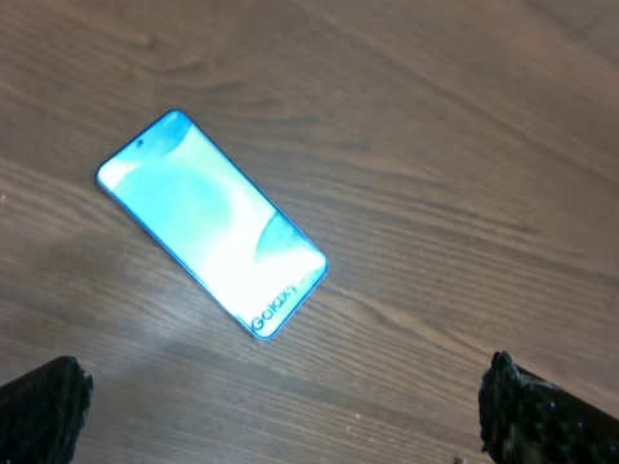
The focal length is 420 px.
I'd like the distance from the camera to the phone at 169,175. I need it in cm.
27.6
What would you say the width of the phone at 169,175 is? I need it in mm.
72
